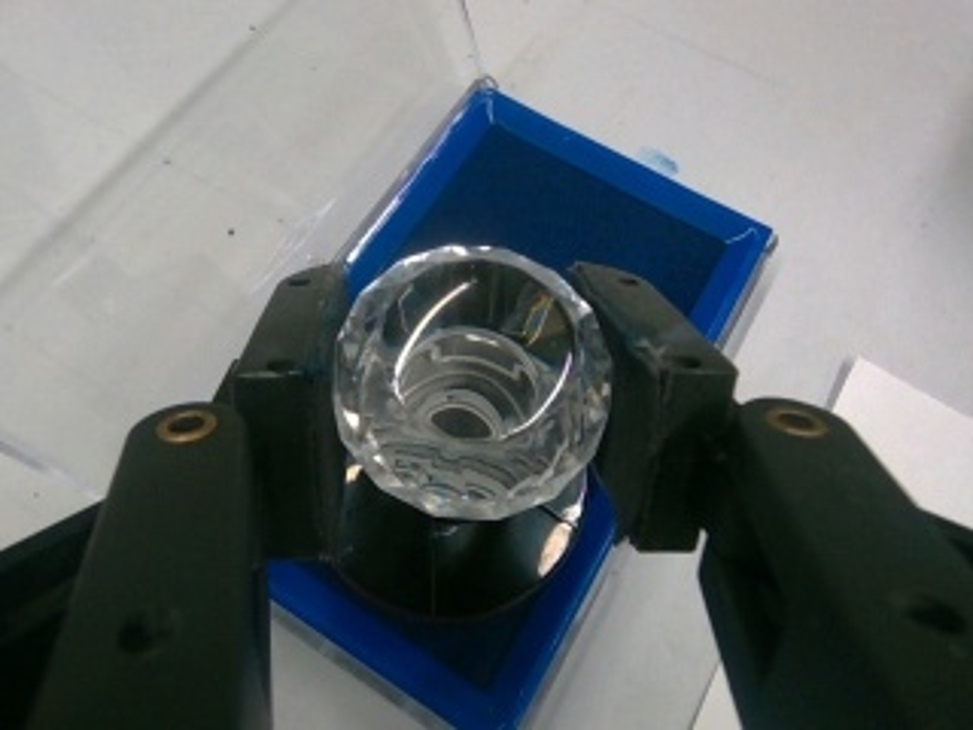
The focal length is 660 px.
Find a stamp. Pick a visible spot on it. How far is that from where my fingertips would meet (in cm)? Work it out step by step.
Where the fingertips would meet: at (455, 337), depth ≈ 10.8 cm
Stamp: at (472, 390), depth ≈ 9.9 cm
Ahead = object depth - fingertip depth = 9.9 - 10.8 = -0.9 cm
Right of the fingertips ≈ 0.2 cm
Down from the fingertips ≈ 0.8 cm
Distance = sqrt(ahead^2 + right^2 + down^2) = sqrt((-0.9)^2 + 0.2^2 + 0.8^2) = 1.2 cm
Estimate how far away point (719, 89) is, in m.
0.196
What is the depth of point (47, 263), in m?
0.170
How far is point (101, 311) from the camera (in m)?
0.166
